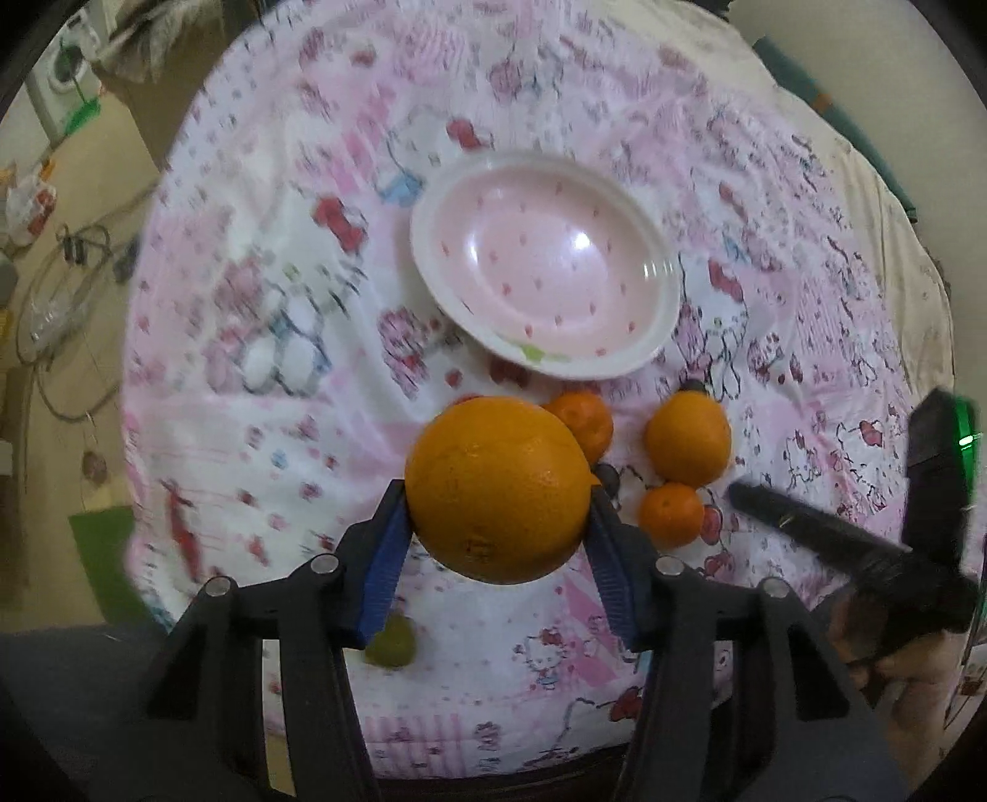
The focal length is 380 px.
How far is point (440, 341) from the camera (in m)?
0.222
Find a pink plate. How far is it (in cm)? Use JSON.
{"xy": [529, 248], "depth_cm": 26.7}
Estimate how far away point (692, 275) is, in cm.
29.0
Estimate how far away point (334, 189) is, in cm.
21.3
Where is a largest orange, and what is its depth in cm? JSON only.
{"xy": [498, 477], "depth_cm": 9.6}
